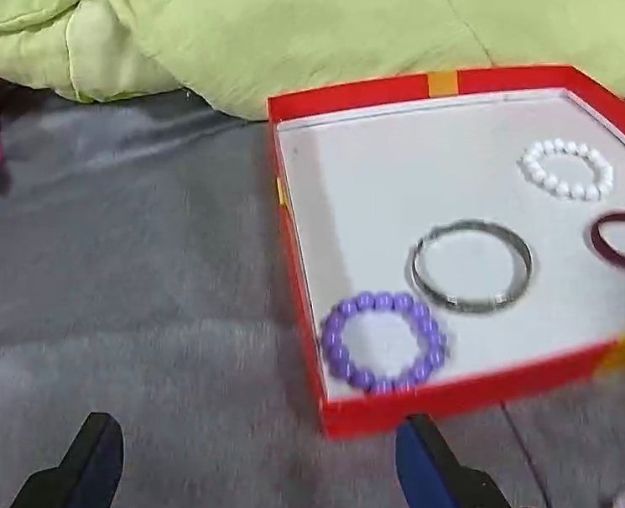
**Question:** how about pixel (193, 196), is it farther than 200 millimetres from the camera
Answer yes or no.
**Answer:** yes

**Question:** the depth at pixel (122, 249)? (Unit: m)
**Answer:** 0.308

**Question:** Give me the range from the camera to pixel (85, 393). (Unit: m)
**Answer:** 0.223

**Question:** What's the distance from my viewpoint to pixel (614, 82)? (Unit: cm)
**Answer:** 39.0

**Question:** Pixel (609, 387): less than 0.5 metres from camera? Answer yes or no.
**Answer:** yes

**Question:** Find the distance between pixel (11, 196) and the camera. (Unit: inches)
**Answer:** 16.2

